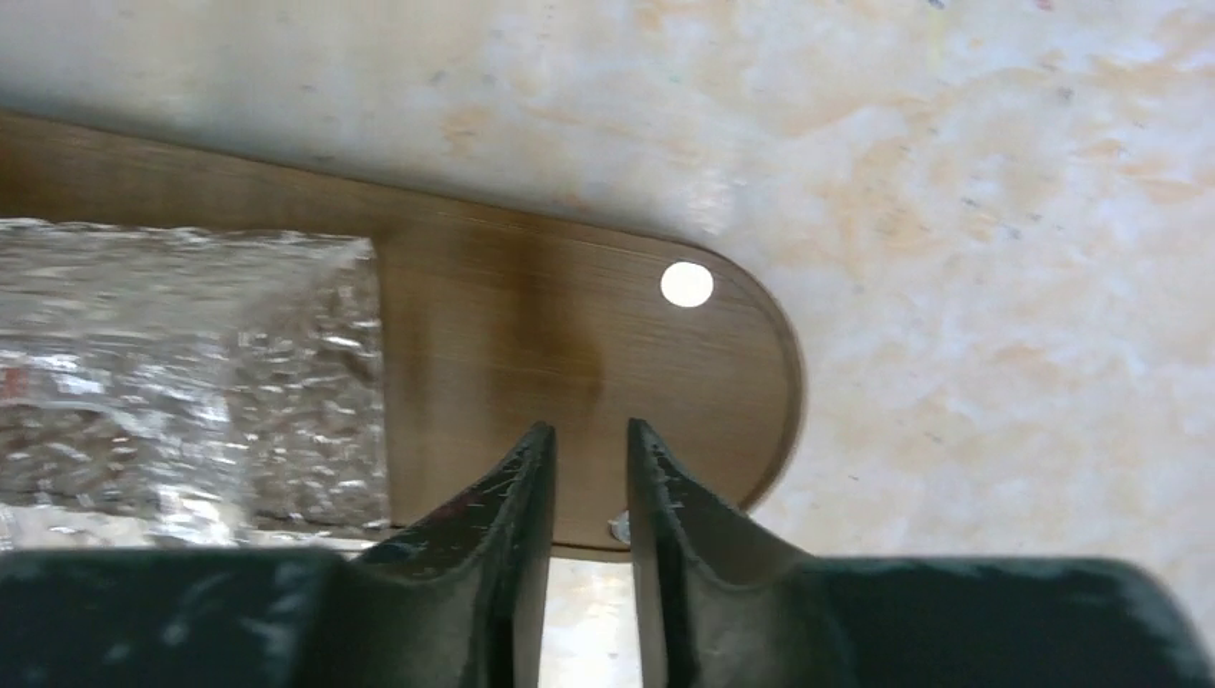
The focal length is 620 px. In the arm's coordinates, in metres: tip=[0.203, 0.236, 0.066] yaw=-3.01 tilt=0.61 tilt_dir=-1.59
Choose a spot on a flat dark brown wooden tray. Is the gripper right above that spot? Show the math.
Flat dark brown wooden tray: at (573, 331)
Where the gripper would land: (583, 396)
Gap right in the picture ≈ -0.003 m
Gap up in the picture ≈ 0.019 m
Picture right, in the arm's axes = (cos(yaw), sin(yaw)) = (cos(-3.01), sin(-3.01)) = (-0.991, -0.131)
Picture up, in the arm's axes = (-sin(yaw), cos(yaw)) = (0.131, -0.991)
Move = gap right × picture right + gap up × picture up = -0.003 × (-0.991, -0.131) + 0.019 × (0.131, -0.991) = (0.005, -0.018) m
Target = tip + move = (0.203, 0.236) + (0.005, -0.018) = (0.208, 0.218) m
Distance to move = √(0.005² + (-0.018)²) = 0.019 m
Lined up (within 0.02 m)? 0.019 < 0.02, so yes
